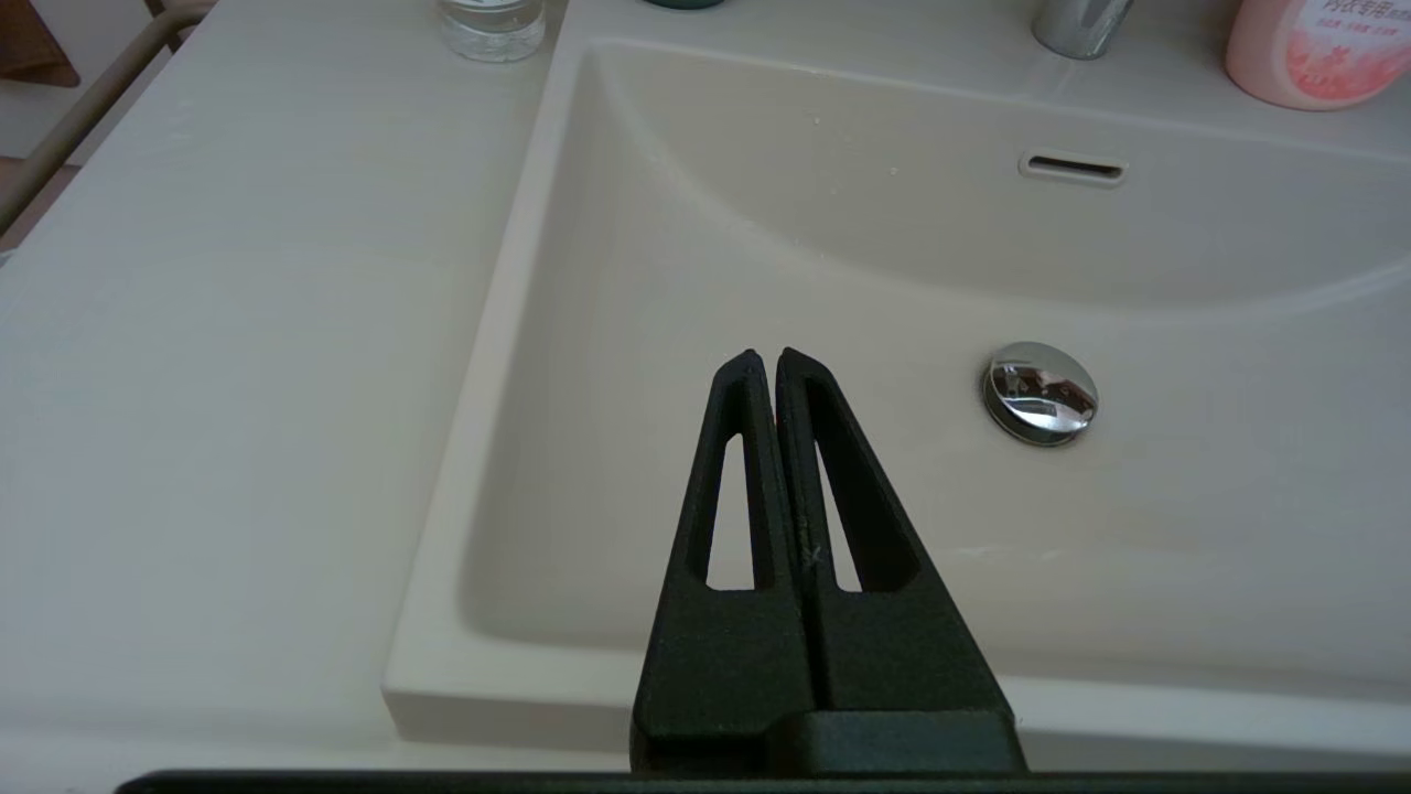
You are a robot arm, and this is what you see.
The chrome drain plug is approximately 7 cm in width.
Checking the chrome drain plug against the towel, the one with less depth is the chrome drain plug.
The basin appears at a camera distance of 44 cm.
